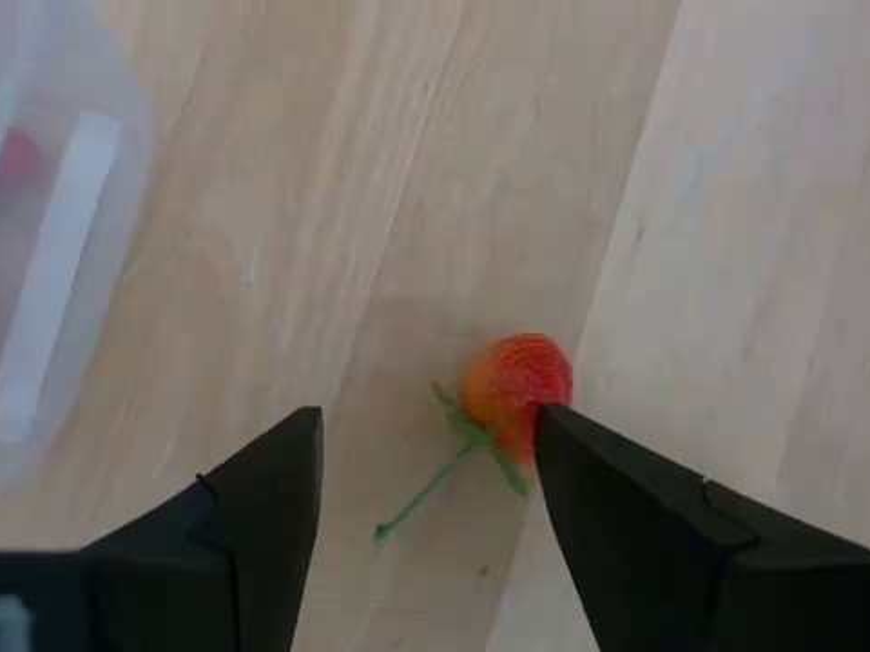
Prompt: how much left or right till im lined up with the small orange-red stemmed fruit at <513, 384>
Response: About 0.8in to the right, I think.

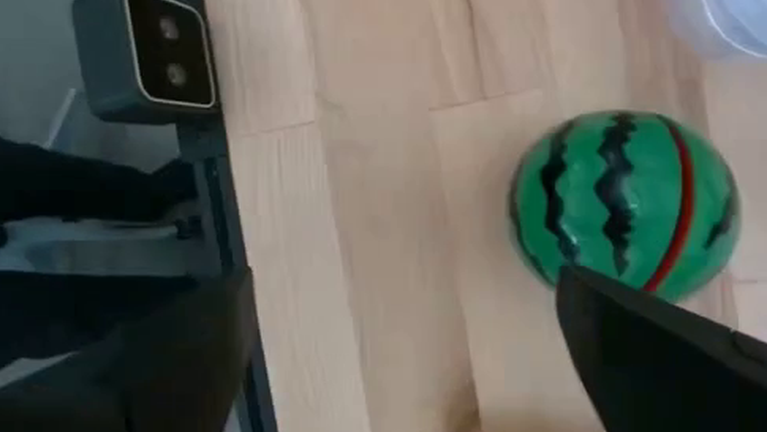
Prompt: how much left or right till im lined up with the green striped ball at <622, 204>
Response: About 2.3in to the right, I think.

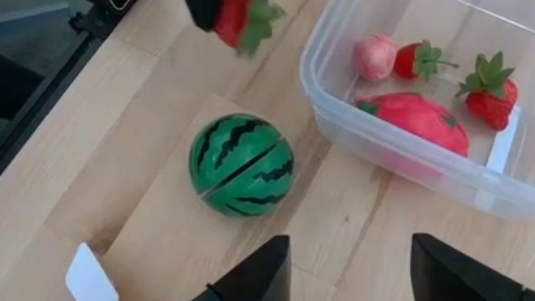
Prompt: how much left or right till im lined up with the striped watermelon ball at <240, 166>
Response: About 1.9in to the left, I think.

